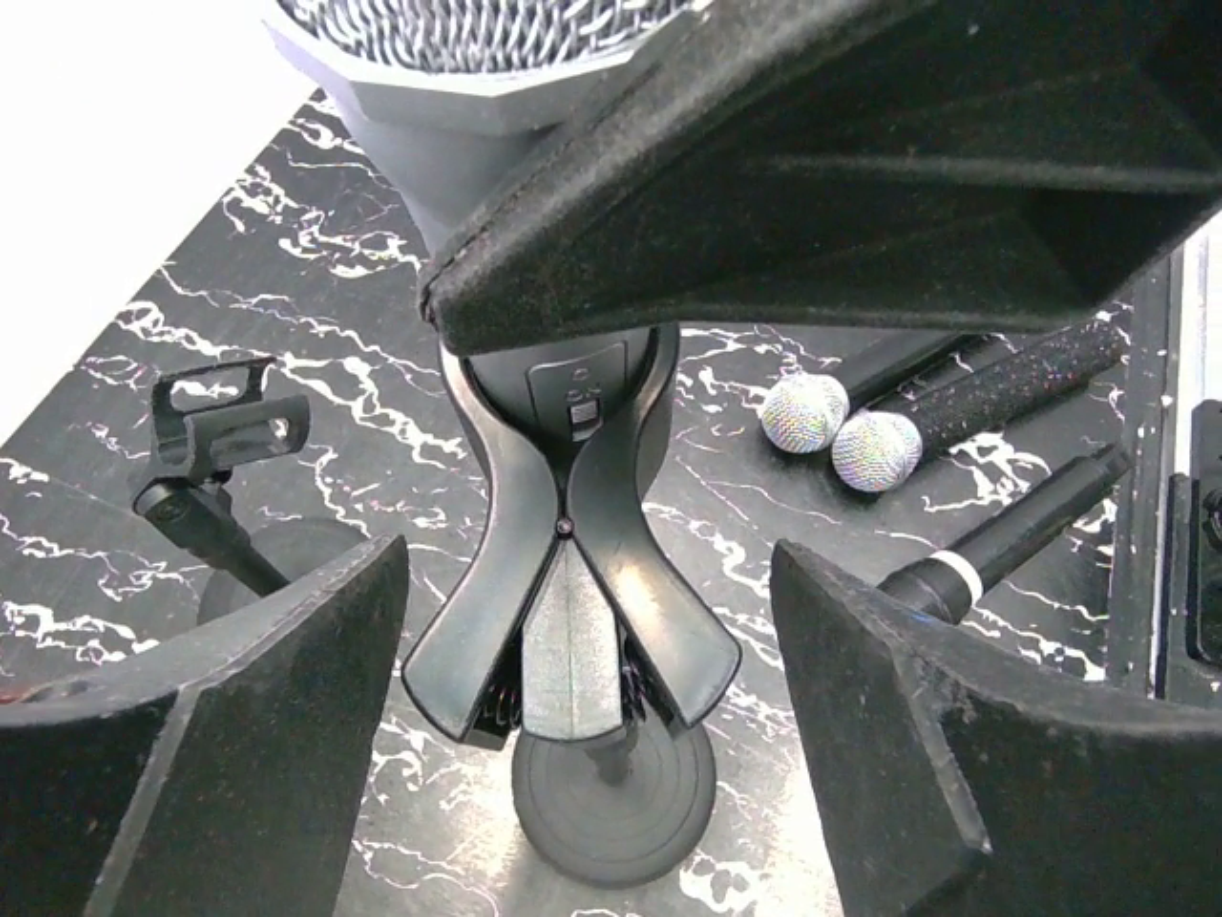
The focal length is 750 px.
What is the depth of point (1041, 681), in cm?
7.9
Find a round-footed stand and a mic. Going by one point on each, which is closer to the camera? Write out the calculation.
Round-footed stand: pixel (613, 816), depth ≈ 40.0 cm
Mic: pixel (881, 447), depth ≈ 45.5 cm
Comparison: 40.0 < 45.5
Closer to the camera: round-footed stand
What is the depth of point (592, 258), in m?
0.07
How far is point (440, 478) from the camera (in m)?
0.49
